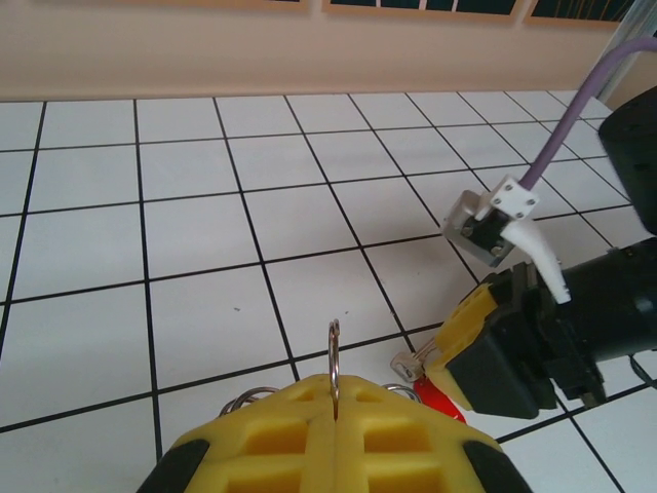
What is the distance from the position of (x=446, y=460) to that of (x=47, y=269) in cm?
37.2

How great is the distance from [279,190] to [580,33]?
0.655 m

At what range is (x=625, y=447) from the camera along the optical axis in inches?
12.10

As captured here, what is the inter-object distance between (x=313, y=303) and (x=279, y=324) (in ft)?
0.119

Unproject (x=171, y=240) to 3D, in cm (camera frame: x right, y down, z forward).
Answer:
(-14.3, -0.7, 37.5)

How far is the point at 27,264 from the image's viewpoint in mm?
335

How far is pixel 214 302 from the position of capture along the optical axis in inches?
13.31

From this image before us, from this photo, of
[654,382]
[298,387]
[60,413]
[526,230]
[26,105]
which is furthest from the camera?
[26,105]

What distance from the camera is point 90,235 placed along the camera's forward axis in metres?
0.365

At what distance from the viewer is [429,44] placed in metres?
0.638

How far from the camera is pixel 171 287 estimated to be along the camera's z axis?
0.342 m

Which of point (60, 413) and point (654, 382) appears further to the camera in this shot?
point (654, 382)

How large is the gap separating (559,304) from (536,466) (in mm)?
140

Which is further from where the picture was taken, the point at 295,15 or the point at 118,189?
the point at 295,15

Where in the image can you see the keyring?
[334,350]

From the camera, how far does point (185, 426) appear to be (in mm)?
271

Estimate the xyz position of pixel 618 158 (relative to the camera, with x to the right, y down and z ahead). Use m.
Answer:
(0.140, -0.043, 0.193)

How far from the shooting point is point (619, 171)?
0.647ft
